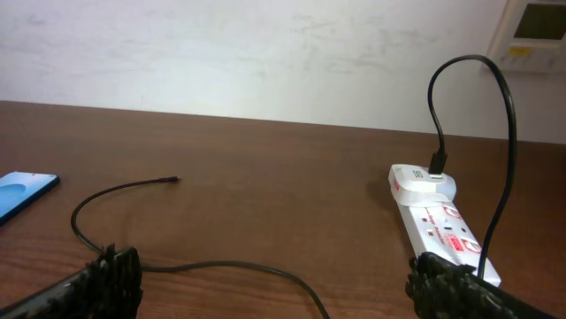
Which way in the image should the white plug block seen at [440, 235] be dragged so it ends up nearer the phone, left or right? left
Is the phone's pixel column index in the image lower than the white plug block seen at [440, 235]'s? yes
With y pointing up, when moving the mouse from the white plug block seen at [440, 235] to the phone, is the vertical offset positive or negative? positive
